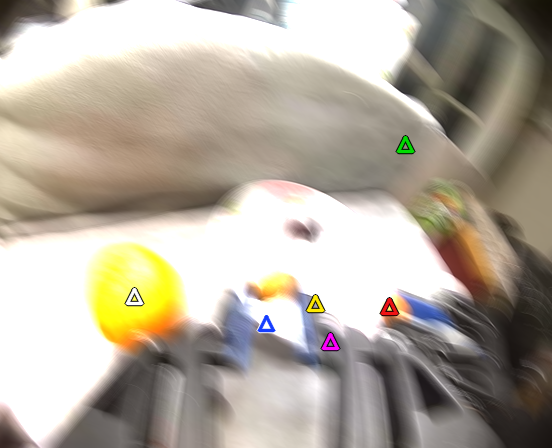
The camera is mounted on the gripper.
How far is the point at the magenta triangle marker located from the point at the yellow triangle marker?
~2.4 cm
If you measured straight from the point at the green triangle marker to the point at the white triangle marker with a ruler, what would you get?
~39.5 cm
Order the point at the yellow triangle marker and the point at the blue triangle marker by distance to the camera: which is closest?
The point at the yellow triangle marker
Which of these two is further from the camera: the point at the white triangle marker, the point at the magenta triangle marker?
The point at the white triangle marker
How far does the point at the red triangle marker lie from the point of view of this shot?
~14.1 cm
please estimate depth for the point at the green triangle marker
~28.1 cm
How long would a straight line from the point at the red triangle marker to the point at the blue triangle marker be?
~9.7 cm
